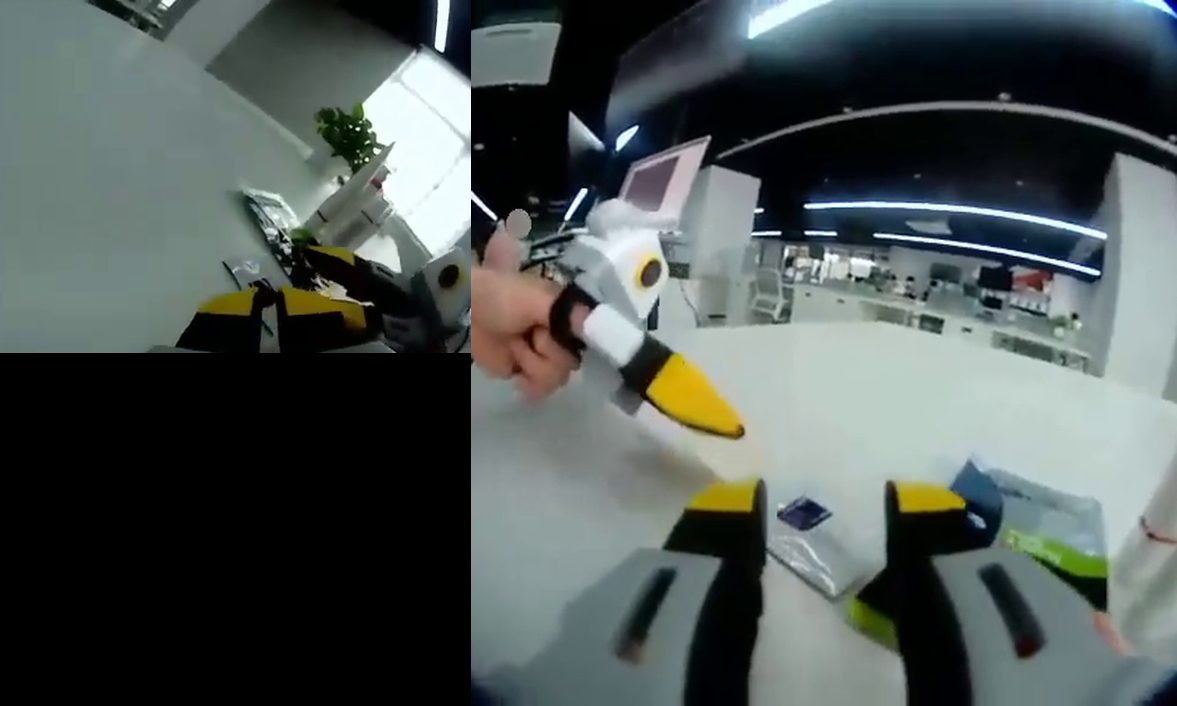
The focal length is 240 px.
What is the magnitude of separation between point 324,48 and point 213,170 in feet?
9.916

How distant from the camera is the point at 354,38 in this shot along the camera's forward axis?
7.740 feet

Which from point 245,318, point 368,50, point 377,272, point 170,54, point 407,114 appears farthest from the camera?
point 368,50

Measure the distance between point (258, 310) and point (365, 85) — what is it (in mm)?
2817

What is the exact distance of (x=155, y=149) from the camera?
0.230 meters

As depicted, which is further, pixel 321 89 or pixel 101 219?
pixel 321 89

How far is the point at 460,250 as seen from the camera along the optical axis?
0.137m

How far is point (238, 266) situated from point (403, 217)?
2424 millimetres

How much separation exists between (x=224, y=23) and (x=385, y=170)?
282.7 centimetres

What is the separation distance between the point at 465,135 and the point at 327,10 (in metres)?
2.444

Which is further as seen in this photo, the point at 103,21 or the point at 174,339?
the point at 103,21

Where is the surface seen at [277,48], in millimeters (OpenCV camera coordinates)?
(534, -1796, 2956)

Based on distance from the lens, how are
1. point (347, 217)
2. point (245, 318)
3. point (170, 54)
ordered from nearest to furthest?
point (245, 318) < point (347, 217) < point (170, 54)

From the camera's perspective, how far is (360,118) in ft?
3.179

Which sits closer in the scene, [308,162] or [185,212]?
[185,212]

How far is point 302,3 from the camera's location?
9.319ft

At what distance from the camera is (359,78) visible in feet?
7.547

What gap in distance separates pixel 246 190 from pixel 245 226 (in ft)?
0.200

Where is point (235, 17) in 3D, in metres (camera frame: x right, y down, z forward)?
(-0.061, -1.923, 2.444)

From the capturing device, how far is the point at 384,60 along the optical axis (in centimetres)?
213.9

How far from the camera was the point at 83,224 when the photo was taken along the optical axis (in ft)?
0.370

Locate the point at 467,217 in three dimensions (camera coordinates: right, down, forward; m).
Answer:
(2.257, 0.404, 1.503)

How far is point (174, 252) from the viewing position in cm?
14.8
